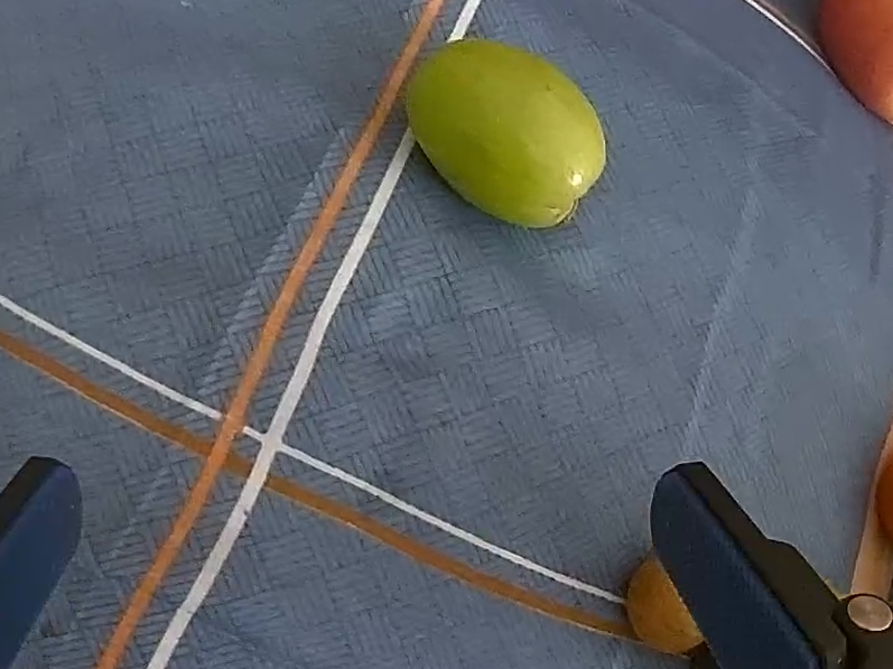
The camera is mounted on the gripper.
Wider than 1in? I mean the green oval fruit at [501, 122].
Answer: Yes.
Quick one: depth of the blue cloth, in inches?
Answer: That's 6.0in.
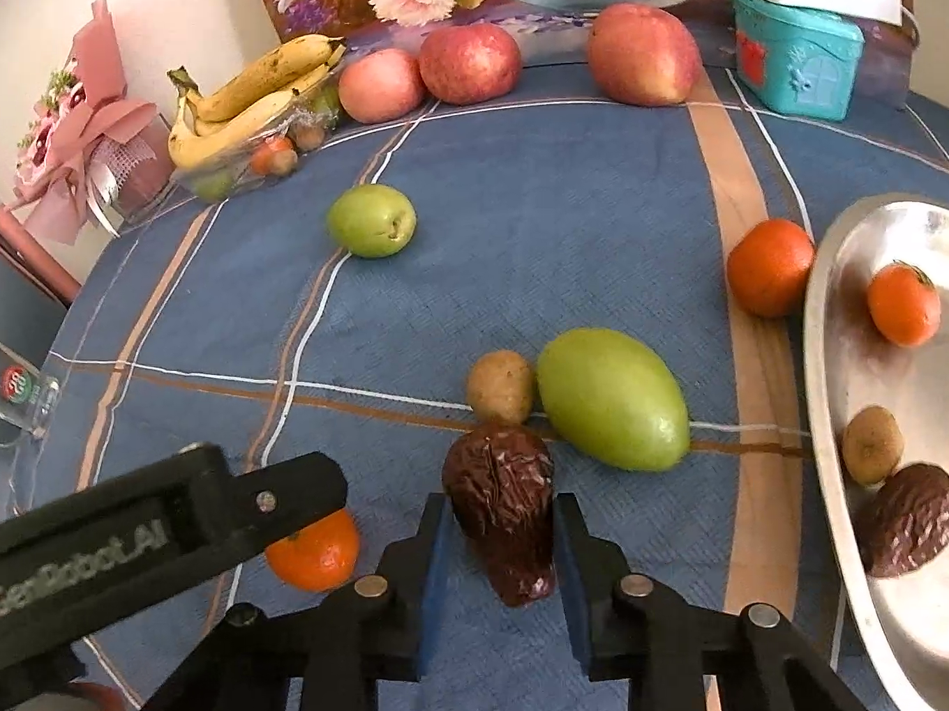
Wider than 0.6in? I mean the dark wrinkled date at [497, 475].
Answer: Yes.
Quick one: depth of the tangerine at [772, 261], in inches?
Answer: That's 4.7in.
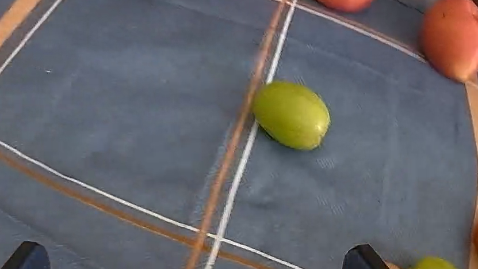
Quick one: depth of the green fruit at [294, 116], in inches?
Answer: That's 8.1in.
